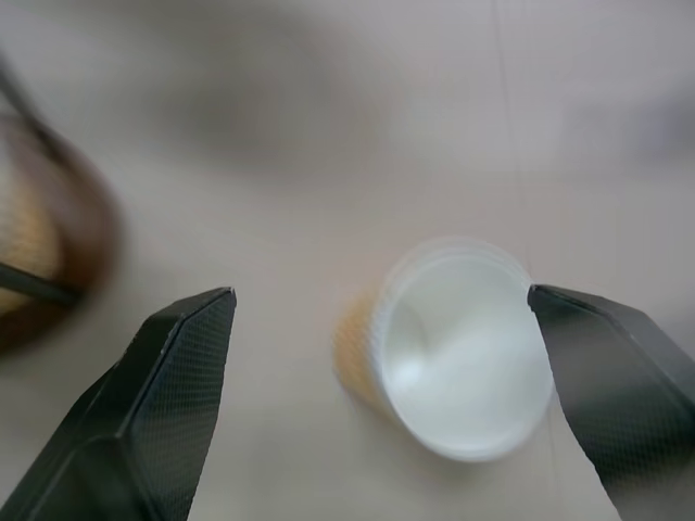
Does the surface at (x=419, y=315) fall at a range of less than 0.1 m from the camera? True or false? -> false
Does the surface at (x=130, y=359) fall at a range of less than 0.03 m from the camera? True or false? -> false
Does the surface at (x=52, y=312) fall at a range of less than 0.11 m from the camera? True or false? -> false
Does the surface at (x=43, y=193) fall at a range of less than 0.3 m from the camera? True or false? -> true
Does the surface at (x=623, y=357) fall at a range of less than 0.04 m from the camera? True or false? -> false
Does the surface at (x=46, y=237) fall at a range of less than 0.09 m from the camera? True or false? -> false
